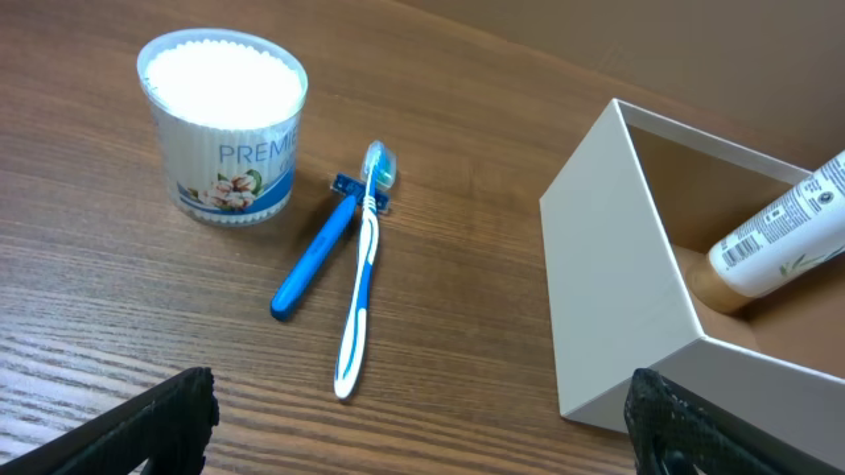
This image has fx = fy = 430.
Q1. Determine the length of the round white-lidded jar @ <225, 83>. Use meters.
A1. 0.110

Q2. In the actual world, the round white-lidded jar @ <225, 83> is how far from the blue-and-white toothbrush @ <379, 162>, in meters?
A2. 0.116

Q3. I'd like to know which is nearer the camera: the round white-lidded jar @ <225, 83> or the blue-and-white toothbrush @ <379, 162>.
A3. round white-lidded jar

